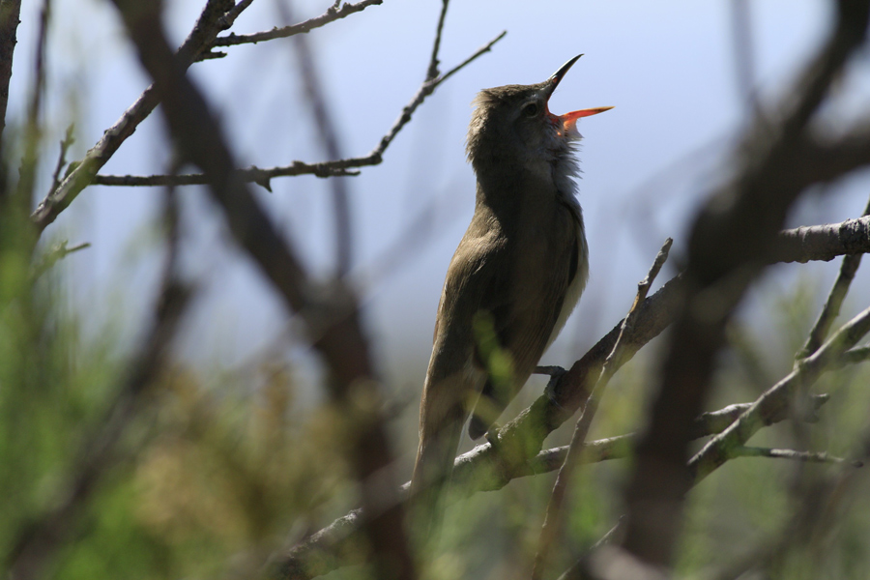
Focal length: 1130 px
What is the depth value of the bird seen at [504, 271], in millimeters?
Estimated at 408 millimeters.
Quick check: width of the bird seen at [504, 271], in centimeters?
Maybe 4.8 centimeters.
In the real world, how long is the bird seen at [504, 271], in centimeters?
I'd put the bird seen at [504, 271] at 17.5 centimeters.
